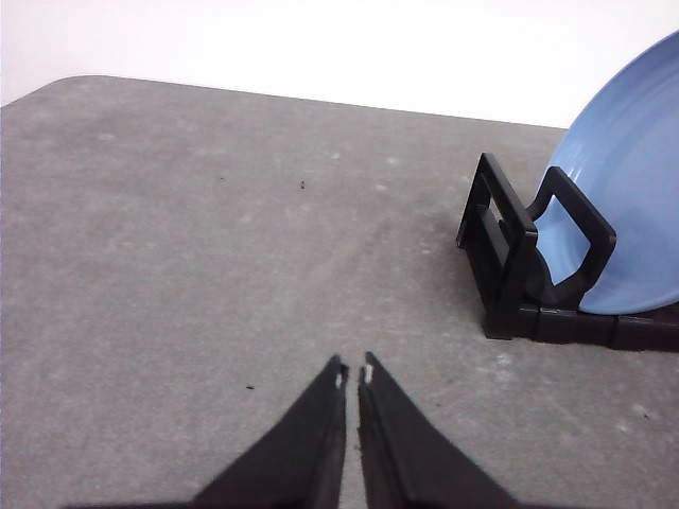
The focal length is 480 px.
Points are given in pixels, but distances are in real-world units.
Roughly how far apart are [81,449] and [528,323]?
0.26 m

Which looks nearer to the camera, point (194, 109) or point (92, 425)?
point (92, 425)

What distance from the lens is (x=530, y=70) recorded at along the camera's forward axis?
2.213 ft

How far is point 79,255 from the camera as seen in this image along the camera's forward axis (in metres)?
0.34

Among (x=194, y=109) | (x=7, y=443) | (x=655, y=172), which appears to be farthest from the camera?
(x=194, y=109)

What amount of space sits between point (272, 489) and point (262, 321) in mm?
233

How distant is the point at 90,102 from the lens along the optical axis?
59.4cm

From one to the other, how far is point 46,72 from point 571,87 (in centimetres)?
74.8

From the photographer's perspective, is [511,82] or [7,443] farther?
[511,82]

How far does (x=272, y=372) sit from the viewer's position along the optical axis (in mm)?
266

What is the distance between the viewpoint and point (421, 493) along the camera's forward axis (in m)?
0.07

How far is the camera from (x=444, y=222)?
437 mm

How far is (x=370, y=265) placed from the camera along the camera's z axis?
364 millimetres

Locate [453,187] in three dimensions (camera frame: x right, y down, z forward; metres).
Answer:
(0.105, -0.070, 0.504)

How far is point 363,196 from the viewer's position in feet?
1.51

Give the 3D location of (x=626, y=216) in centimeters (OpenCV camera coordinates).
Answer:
(18.8, -2.6, 33.5)

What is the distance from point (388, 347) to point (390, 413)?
20.2 cm

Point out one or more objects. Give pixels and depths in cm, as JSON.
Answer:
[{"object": "blue plate", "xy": [628, 212], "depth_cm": 33.4}]
